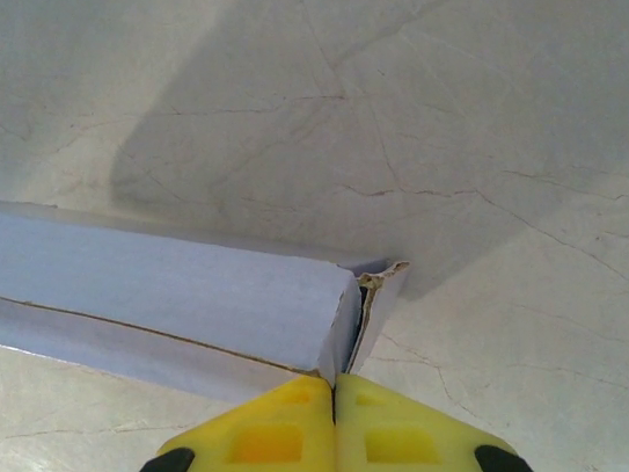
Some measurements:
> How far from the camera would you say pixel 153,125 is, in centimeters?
26.7cm.
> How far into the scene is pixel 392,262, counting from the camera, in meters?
0.226m.
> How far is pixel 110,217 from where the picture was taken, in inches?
10.8in.
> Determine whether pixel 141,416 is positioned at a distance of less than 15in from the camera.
Yes.
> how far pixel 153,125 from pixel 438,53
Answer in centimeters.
16.4cm.
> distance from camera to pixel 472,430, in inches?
2.6in.
